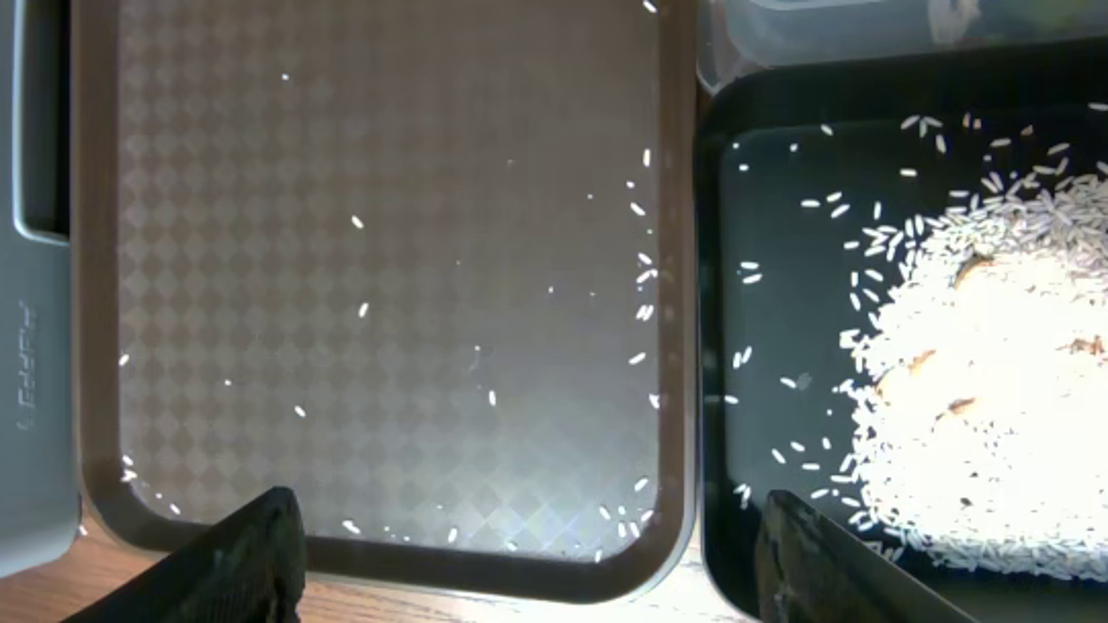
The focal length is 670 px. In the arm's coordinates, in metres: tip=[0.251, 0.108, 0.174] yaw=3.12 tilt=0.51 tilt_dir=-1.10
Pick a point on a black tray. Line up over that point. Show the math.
Black tray: pixel (1031, 85)
Spot straight below the gripper: (639, 400)
Offset right in the picture ≈ 0.135 m
Offset up in the picture ≈ 0.114 m
Picture right, in the arm's axes = (cos(yaw), sin(yaw)) = (cos(3.12), sin(3.12)) = (-1.000, 0.022)
Picture up, in the arm's axes = (-sin(yaw), cos(yaw)) = (-0.022, -1.000)
Move = offset right · picture right + offset up · picture up = 0.135 · (-1.000, 0.022) + 0.114 · (-0.022, -1.000) = (-0.138, -0.111) m
Goal = tip + move = (0.251, 0.108) + (-0.138, -0.111) = (0.113, -0.003) m
Distance to move = √((-0.138)² + (-0.111)²) = 0.177 m
Lined up already (within 0.02 m)? 0.177 ≥ 0.02, so no
